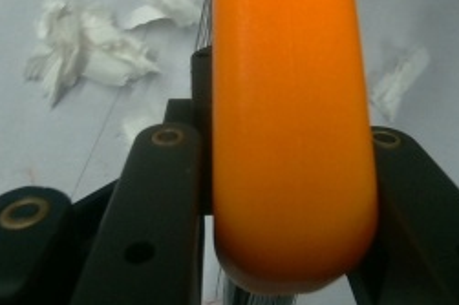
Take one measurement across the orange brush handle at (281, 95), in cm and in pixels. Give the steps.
Real size ≈ 2.9 cm
Endpoints: (215, 96), (365, 94)
Size in the image = √((365 - 215)² + (96 - 94)²) = 150 px
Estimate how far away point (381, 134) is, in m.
0.090
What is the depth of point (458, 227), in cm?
6.1
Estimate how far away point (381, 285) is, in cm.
6.9
